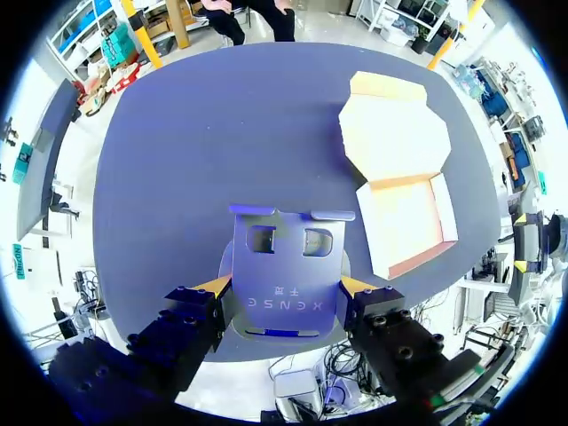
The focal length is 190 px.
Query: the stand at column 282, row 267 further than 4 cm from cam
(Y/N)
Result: Y
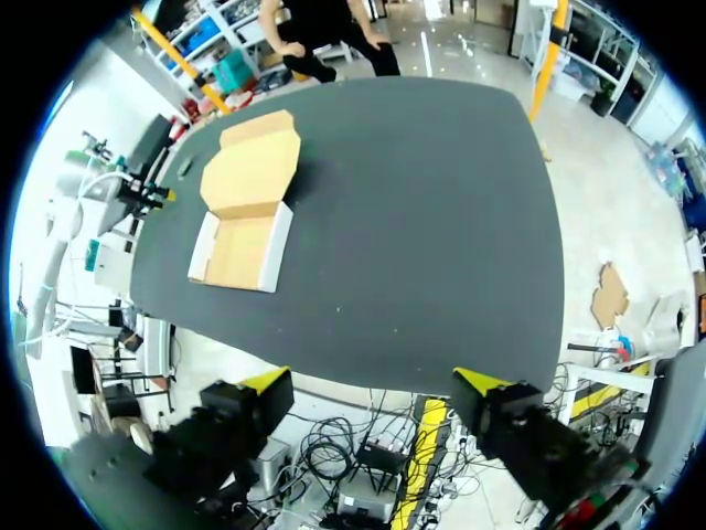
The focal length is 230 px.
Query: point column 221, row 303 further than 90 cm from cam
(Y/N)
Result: N
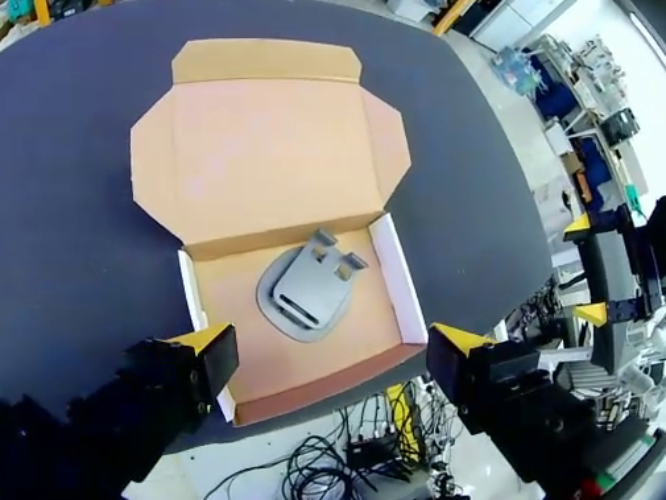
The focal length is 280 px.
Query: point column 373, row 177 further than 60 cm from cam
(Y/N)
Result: N
